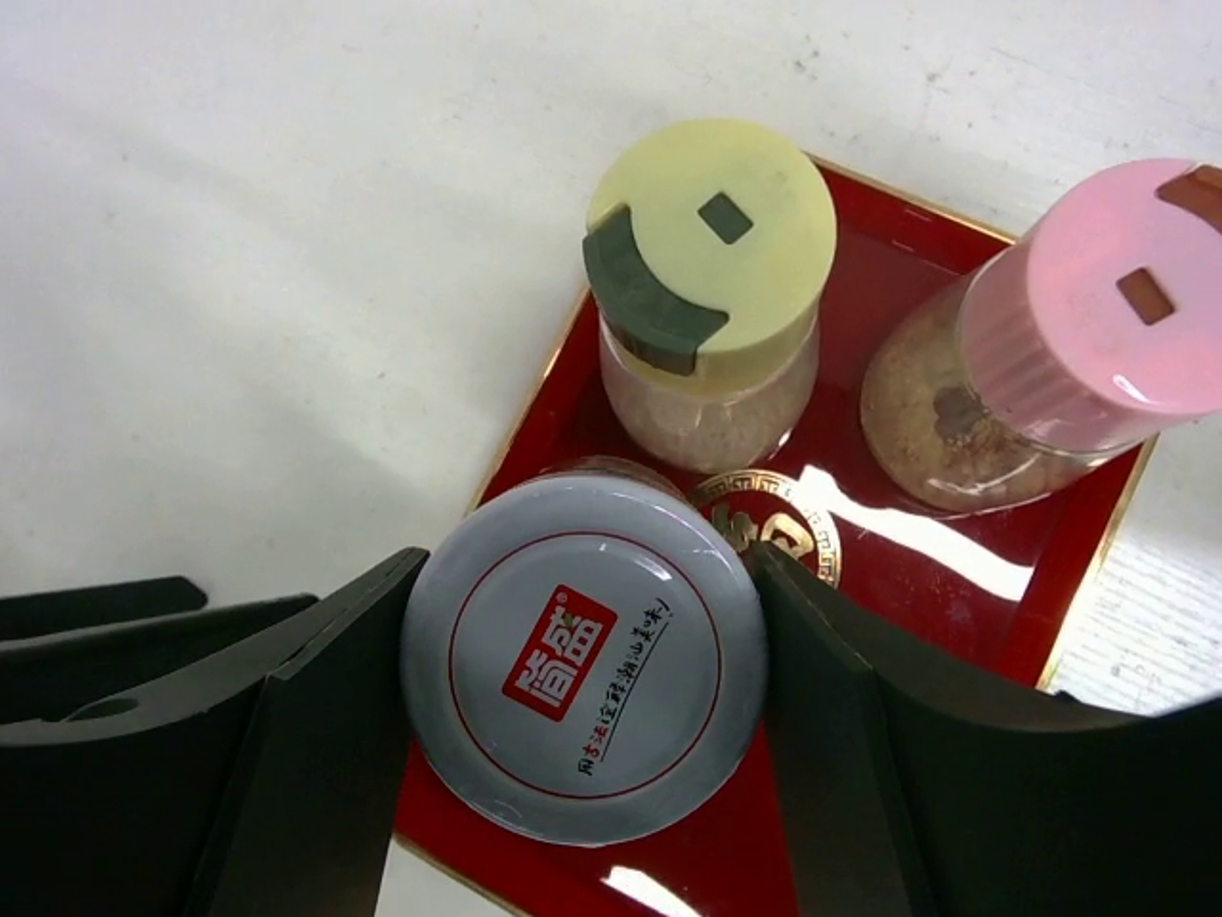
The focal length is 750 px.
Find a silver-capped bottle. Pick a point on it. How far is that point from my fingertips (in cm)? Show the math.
Where the fingertips would meet: at (589, 562), depth ≈ 14.9 cm
Silver-capped bottle: at (583, 688), depth ≈ 12.0 cm
Ahead = object depth − fingertip depth = 12.0 − 14.9 = -2.9 cm
Right of the fingertips ≈ 0.0 cm
Down from the fingertips ≈ 1.6 cm
Distance = √(ahead² + right² + down²) = √((-2.9)² + 0.0² + 1.6²) = 3.3 cm
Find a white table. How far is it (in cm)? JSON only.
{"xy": [287, 247], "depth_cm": 27.0}
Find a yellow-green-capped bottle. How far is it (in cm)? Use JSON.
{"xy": [711, 247], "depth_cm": 13.7}
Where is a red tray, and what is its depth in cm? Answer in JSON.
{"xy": [993, 574], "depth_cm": 22.4}
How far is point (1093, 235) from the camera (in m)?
0.130
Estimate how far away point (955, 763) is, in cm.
5.6
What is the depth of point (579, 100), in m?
0.266
